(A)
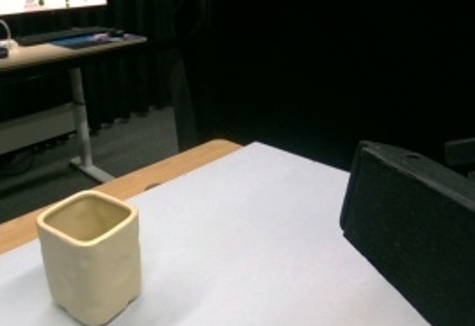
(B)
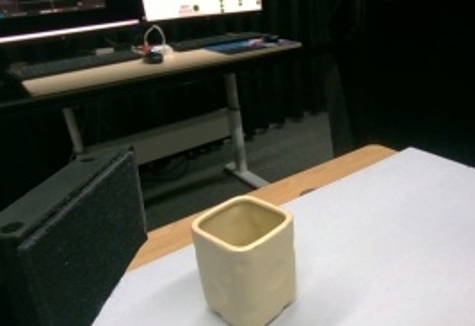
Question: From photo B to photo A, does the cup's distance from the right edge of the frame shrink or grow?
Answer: Grow.

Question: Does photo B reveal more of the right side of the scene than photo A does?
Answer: No.

